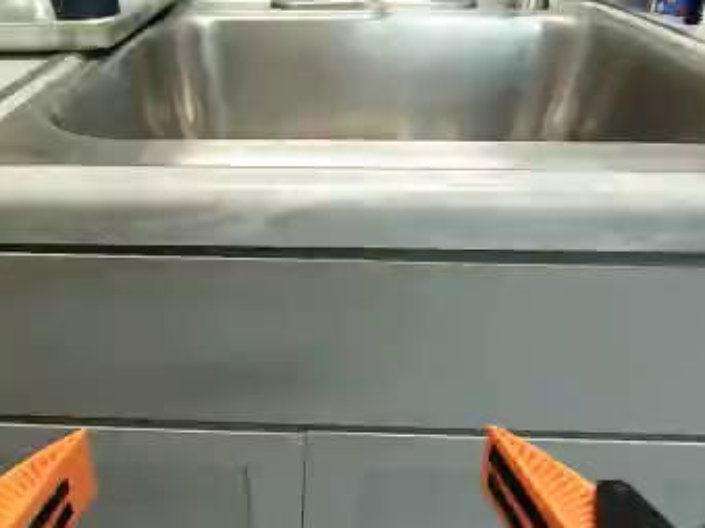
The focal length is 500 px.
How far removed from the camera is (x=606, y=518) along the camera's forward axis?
0.406 feet

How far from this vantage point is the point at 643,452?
1.353 ft

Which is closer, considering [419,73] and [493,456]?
[493,456]

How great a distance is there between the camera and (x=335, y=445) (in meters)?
0.394

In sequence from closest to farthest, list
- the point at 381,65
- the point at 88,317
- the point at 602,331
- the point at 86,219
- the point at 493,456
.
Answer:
1. the point at 493,456
2. the point at 86,219
3. the point at 88,317
4. the point at 602,331
5. the point at 381,65

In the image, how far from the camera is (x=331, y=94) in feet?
2.252

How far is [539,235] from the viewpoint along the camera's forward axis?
0.934 feet

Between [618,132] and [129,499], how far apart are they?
2.115ft

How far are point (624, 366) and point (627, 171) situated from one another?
0.435 ft

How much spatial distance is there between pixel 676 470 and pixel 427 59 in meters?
0.521

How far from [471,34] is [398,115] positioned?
0.120 meters

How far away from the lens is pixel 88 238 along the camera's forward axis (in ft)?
0.858

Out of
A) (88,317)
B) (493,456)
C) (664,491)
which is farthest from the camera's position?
(664,491)

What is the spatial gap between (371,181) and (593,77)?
51.4 centimetres

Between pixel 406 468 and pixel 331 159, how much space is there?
274mm

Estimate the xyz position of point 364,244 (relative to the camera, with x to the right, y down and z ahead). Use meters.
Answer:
(0.006, -0.010, 0.278)

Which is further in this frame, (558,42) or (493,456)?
(558,42)

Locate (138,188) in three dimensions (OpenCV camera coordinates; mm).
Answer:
(-112, -40, 256)

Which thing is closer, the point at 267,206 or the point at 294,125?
the point at 267,206

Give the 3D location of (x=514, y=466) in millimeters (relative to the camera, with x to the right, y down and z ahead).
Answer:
(51, 64, 158)

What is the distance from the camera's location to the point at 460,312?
1.024 ft

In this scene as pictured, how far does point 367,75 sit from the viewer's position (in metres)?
0.680

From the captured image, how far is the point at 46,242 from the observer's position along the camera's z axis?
0.856ft
